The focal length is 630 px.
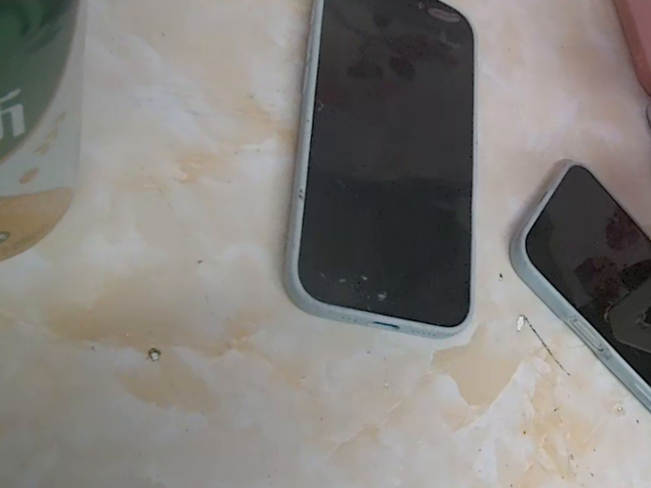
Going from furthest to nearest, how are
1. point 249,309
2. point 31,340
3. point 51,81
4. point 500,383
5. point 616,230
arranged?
point 616,230, point 500,383, point 249,309, point 31,340, point 51,81

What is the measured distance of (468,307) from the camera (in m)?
0.24

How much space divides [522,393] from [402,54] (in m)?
0.14

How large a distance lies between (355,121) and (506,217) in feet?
0.26

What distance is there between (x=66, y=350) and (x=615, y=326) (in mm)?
202

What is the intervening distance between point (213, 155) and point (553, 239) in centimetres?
14.6

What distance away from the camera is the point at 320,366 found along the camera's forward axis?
229mm

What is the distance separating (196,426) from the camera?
0.688 ft

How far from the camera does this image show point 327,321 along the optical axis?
0.24 m

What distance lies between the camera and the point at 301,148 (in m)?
0.25

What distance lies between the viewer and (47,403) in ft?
0.66

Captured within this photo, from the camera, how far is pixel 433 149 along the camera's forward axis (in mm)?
267

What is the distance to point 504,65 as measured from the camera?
31.6cm

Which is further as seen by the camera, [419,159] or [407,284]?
[419,159]

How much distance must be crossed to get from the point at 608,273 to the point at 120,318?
0.20 m

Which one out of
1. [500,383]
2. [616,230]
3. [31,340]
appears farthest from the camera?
[616,230]

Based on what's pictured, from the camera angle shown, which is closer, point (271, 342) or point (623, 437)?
point (271, 342)

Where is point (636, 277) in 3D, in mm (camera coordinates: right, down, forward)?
(154, 14, 286)

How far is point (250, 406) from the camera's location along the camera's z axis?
21.7cm

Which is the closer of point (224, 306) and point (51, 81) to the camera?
point (51, 81)

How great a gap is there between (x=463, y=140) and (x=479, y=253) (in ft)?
0.15

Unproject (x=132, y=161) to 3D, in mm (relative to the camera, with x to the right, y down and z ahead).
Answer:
(-58, -23, 235)

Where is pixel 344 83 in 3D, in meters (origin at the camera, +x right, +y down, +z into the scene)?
(0.010, -0.058, 0.263)
